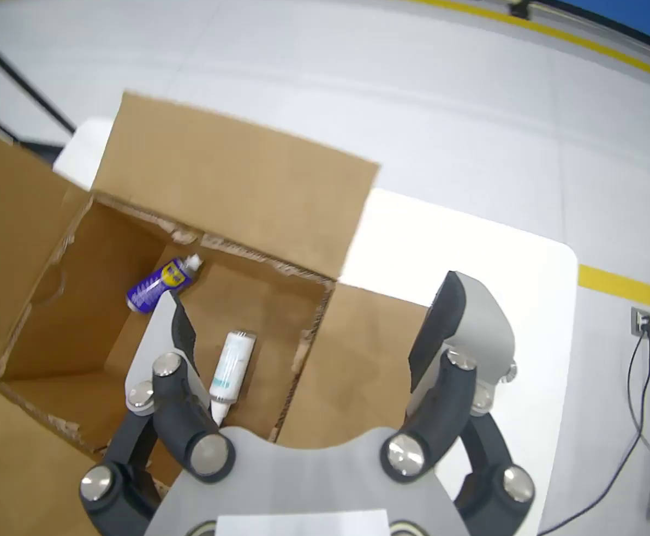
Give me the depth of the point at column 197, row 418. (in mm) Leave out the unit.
68

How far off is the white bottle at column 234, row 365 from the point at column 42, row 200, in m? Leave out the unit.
0.285

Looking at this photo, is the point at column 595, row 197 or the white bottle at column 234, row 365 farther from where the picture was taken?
point at column 595, row 197

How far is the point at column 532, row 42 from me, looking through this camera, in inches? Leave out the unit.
57.6

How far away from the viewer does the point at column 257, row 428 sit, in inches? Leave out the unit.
14.1

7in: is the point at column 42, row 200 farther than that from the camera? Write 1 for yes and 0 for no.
1

